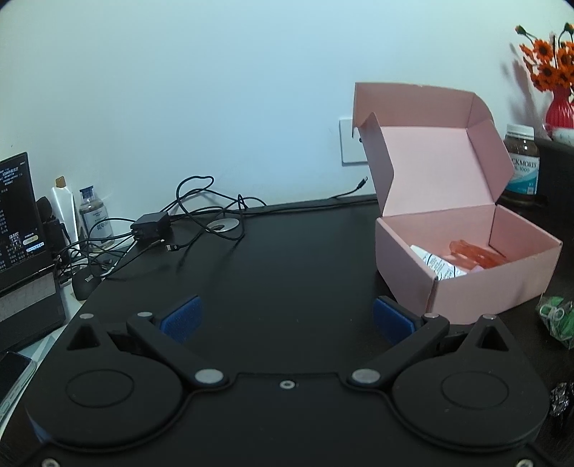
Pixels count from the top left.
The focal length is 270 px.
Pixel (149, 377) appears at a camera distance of 55 mm.
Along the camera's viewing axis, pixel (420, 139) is 284 mm out.
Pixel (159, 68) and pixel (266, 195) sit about 367 mm from each other.
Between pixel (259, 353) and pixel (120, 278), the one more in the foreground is pixel (259, 353).
